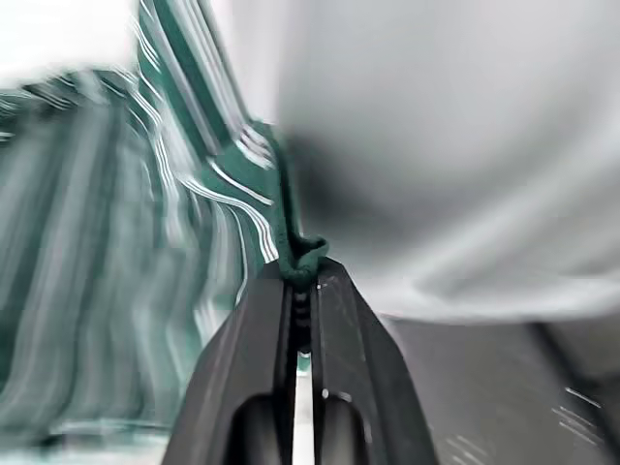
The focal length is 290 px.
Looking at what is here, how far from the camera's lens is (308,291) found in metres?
0.07

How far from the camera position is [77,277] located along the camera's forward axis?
16.5 centimetres

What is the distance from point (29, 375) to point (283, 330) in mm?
152

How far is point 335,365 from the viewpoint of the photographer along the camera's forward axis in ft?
0.19

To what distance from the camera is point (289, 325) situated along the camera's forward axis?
0.06 meters

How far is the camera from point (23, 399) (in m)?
0.13

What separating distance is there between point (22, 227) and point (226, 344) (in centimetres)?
19.2

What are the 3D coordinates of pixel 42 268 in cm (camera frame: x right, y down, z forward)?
(-15.0, 1.1, 16.2)

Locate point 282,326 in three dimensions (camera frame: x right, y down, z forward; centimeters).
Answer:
(-0.6, 1.7, 6.3)

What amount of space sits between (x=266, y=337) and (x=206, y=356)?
1.3 centimetres

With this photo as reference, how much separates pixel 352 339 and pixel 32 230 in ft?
0.68

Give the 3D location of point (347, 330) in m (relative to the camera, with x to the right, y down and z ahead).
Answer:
(0.008, 0.018, 0.063)

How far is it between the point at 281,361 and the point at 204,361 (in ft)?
0.05

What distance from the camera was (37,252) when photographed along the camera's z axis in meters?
0.17

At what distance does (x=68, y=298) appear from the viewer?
15.8 cm

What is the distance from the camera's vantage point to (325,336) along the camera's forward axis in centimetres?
6.1

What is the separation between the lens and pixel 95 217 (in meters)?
0.19

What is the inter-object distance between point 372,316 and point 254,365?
2.8 centimetres
